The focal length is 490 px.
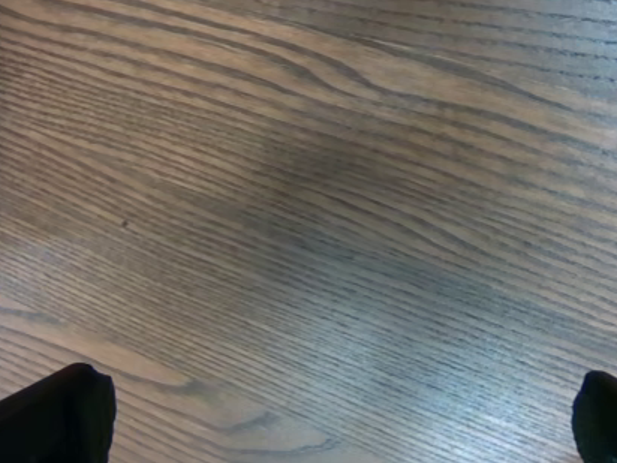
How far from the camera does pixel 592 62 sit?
0.14 meters

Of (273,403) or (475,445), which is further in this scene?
(273,403)

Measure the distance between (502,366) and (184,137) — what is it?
0.15m

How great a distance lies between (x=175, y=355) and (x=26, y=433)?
16.1 centimetres

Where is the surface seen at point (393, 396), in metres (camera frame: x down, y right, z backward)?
(0.068, 0.035, -0.200)

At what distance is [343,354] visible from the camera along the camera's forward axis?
0.664 feet

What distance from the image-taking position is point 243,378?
0.737 ft

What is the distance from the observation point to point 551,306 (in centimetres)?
16.7

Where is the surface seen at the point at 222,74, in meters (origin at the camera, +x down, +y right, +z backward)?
(-0.060, -0.032, -0.185)

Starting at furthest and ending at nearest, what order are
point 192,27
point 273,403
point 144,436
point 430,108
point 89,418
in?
point 144,436, point 273,403, point 192,27, point 430,108, point 89,418

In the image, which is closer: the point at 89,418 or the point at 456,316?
the point at 89,418

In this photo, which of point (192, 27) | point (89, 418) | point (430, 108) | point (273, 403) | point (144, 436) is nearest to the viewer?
point (89, 418)

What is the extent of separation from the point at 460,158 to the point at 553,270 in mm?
51

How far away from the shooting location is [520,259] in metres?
0.17

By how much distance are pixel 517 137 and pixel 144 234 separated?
15.8 centimetres

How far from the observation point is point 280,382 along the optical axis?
8.57 inches

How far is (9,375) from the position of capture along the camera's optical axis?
11.08 inches

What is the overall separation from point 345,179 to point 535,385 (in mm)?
105

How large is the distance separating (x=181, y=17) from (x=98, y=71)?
4.6cm

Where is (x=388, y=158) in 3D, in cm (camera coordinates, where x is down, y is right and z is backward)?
(-2.6, 2.9, -17.2)

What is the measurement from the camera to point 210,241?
20.9 cm

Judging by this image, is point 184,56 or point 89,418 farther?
point 184,56

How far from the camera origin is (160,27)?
189 millimetres
